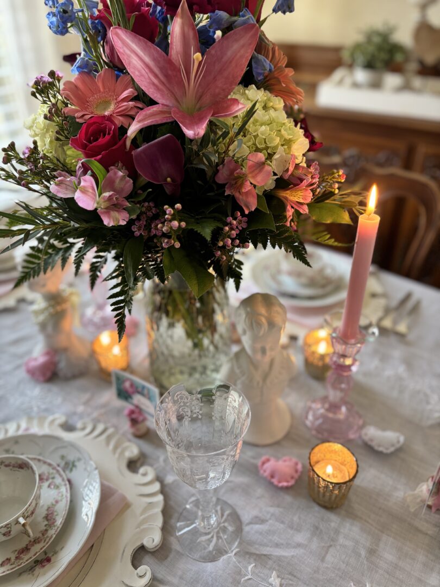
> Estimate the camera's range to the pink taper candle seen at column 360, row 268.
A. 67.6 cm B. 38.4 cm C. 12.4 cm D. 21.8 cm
A. 67.6 cm
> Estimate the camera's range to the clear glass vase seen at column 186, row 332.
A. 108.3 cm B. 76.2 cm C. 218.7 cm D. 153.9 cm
B. 76.2 cm
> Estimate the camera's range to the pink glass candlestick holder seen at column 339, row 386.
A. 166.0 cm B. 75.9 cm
B. 75.9 cm
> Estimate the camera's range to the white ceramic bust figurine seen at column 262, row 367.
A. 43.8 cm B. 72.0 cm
B. 72.0 cm
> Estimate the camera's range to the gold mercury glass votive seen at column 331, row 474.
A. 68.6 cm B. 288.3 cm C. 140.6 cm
A. 68.6 cm
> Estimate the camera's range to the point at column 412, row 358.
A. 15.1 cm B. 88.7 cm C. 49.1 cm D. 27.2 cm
B. 88.7 cm
